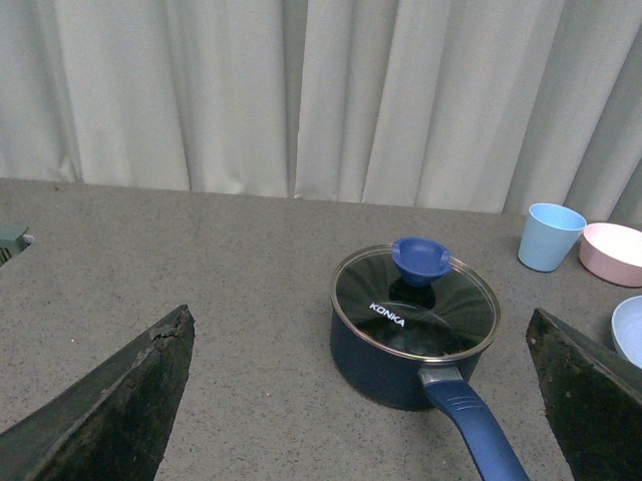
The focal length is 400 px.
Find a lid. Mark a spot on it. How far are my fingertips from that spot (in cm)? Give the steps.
Where the fingertips would meet: pixel (361, 319), depth ≈ 10.2 cm
Lid: pixel (388, 316), depth ≈ 35.6 cm
Forward = object depth − fingertip depth = 35.6 − 10.2 = 25.4 cm
Right of the fingertips ≈ 5.0 cm
Down from the fingertips ≈ 4.3 cm
Distance = √(forward² + right² + down²) = √(25.4² + 5.0² + 4.3²) = 26.2 cm
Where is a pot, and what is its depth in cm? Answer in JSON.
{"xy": [408, 343], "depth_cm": 34.0}
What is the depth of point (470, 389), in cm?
31.0
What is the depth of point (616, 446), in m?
0.073
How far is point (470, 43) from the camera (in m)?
0.590
